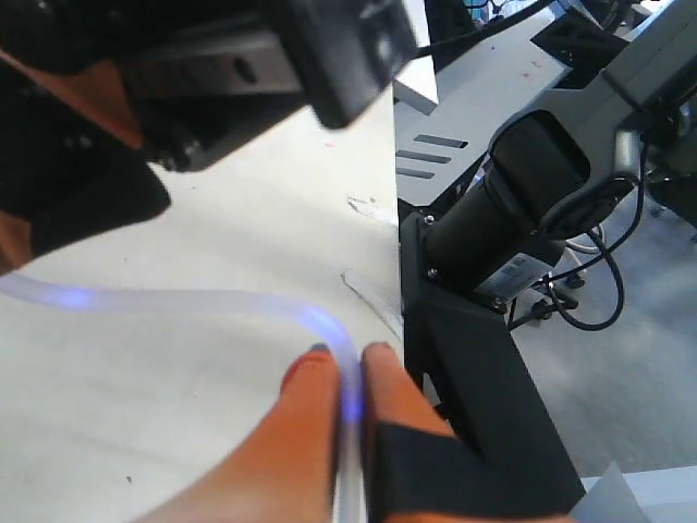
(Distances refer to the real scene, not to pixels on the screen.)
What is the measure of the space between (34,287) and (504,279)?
0.338 m

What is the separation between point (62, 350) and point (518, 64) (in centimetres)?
128.7

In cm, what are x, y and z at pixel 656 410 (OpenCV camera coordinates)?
(104.0, 58.1, 182.2)

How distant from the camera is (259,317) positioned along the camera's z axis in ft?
1.186

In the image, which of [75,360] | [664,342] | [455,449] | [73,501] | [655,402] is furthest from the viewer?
[664,342]

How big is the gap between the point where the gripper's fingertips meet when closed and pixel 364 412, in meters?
0.029

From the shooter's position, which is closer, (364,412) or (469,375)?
(364,412)

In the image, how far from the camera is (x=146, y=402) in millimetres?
288

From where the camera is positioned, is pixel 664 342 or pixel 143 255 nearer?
pixel 143 255

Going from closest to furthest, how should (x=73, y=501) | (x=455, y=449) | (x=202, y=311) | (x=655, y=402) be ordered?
1. (x=455, y=449)
2. (x=73, y=501)
3. (x=202, y=311)
4. (x=655, y=402)

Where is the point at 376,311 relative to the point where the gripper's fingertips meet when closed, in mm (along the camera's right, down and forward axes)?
(21, 26, 301)

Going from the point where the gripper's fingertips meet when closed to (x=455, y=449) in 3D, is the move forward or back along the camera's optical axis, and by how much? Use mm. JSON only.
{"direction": "back", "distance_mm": 44}

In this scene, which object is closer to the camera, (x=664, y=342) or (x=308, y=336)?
(x=308, y=336)

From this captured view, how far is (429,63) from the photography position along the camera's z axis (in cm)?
83.2

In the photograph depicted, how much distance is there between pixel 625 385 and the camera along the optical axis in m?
1.834

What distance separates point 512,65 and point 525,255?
103.8 cm

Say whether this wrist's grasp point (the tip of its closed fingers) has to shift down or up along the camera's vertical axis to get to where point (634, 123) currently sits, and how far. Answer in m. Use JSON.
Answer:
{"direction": "up", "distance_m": 0.104}

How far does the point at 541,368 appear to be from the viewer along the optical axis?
1670 mm

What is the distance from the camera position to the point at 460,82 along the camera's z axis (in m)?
1.343

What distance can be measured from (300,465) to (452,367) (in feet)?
1.233

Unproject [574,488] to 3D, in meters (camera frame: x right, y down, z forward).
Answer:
(0.197, 0.218, 0.469)

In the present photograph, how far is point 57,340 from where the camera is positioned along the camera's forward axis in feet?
0.941

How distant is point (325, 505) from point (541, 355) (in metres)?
1.797

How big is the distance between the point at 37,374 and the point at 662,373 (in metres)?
2.221

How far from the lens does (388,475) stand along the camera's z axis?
6.9cm

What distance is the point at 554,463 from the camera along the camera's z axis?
1.522 ft

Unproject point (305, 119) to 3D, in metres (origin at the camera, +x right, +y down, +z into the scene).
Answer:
(-0.043, -0.122, 0.554)
